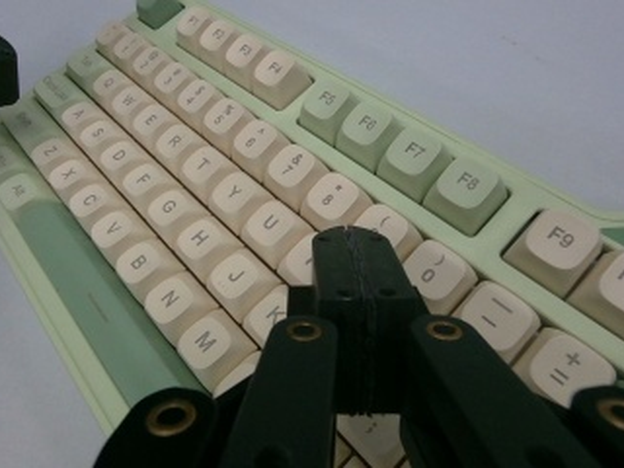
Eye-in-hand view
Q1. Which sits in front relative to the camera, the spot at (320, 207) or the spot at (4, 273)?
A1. spot at (320, 207)

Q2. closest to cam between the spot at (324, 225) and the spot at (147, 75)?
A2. spot at (324, 225)

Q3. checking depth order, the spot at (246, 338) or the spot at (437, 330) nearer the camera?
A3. spot at (437, 330)

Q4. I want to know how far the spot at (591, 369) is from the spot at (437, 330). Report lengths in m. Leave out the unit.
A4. 0.050

